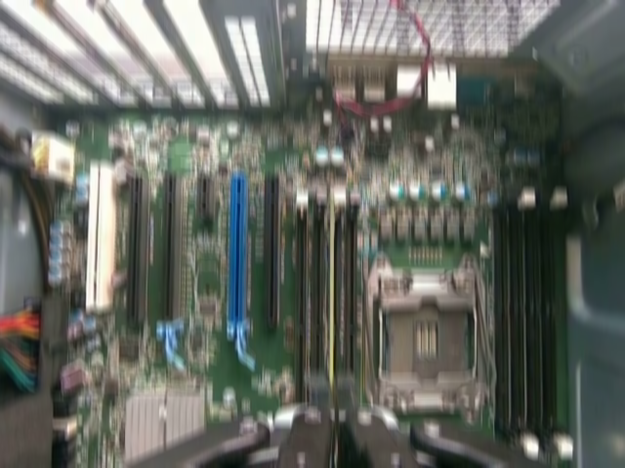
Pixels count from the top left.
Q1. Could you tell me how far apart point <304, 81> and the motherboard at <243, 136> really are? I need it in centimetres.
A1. 5.1

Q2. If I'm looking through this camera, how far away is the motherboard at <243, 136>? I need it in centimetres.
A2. 24.3

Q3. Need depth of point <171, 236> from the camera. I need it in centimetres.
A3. 23.4

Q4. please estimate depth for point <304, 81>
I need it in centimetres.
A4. 23.4

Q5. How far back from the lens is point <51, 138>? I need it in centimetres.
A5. 21.7

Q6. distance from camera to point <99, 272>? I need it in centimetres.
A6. 22.3

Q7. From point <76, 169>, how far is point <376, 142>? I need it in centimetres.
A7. 18.8

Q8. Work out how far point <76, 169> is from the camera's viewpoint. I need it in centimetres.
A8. 23.9

